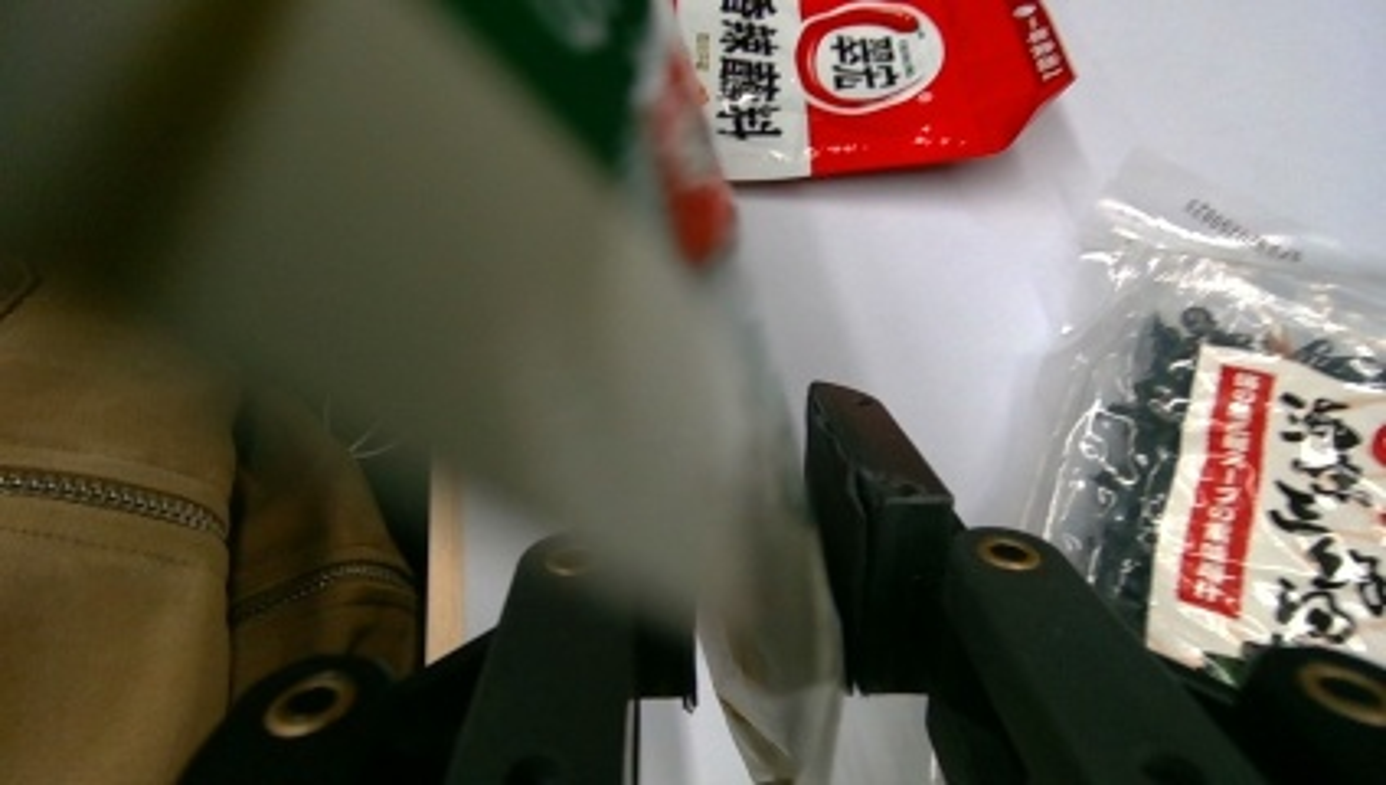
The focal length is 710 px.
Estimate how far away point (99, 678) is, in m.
0.163
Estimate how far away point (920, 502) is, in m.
0.072
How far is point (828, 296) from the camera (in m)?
0.256
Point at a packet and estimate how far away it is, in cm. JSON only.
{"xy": [877, 83], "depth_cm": 30.0}
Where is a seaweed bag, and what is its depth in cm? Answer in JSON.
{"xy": [1211, 498], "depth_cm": 18.8}
